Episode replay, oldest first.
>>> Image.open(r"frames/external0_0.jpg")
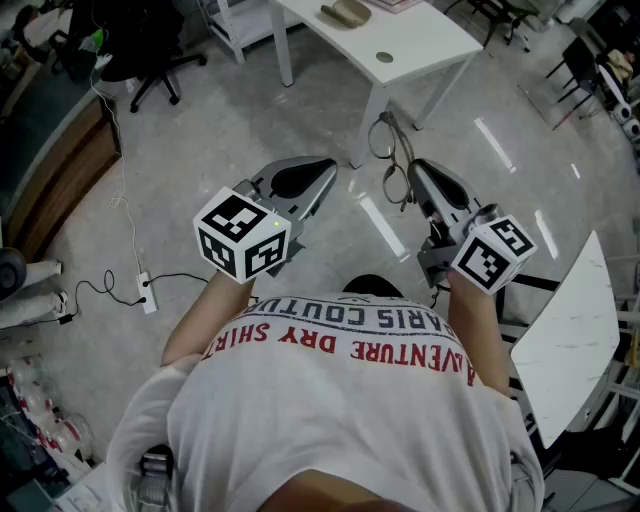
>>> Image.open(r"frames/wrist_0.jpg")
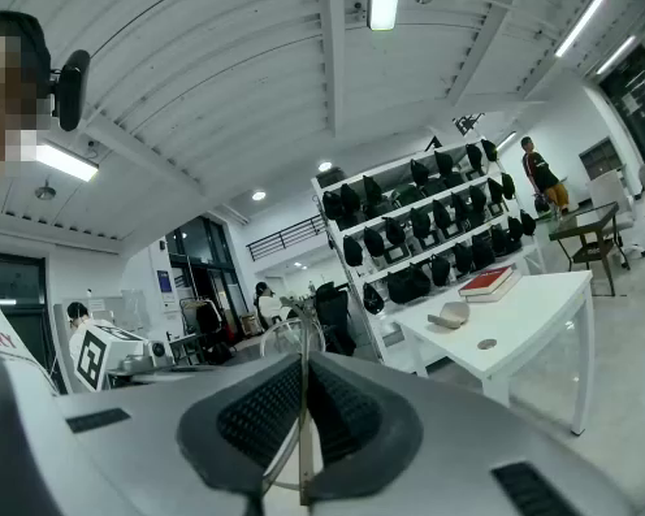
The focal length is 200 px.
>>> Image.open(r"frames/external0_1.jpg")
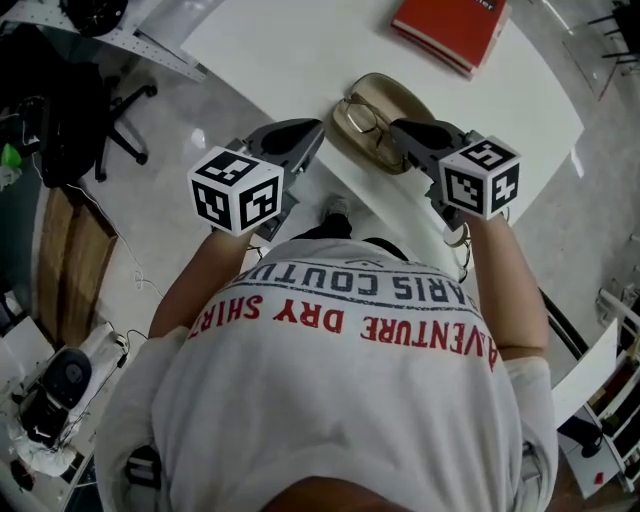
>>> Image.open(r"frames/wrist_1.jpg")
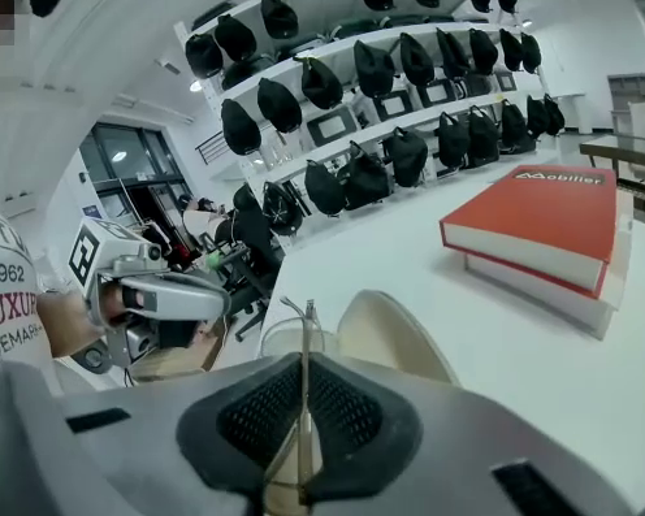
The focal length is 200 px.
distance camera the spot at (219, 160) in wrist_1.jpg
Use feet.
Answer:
16.8 ft
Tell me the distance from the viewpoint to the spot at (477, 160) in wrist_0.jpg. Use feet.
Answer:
5.0 ft
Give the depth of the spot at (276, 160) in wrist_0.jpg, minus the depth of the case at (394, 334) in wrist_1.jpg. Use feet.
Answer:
6.5 ft
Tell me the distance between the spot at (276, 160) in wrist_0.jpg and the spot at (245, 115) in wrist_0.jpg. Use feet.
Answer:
2.2 ft
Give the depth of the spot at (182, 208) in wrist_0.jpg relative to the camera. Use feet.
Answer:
7.1 ft
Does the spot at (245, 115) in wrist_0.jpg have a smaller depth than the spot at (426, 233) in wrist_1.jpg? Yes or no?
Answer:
no
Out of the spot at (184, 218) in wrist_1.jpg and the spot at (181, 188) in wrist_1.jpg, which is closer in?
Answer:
the spot at (184, 218) in wrist_1.jpg
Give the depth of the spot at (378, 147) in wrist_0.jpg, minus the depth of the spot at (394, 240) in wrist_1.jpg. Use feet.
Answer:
13.9 ft
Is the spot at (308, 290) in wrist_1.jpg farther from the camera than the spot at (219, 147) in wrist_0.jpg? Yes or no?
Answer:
no
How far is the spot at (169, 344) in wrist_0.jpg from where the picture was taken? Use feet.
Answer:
8.4 ft
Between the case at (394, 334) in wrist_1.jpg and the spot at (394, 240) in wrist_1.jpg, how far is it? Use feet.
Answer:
0.9 ft
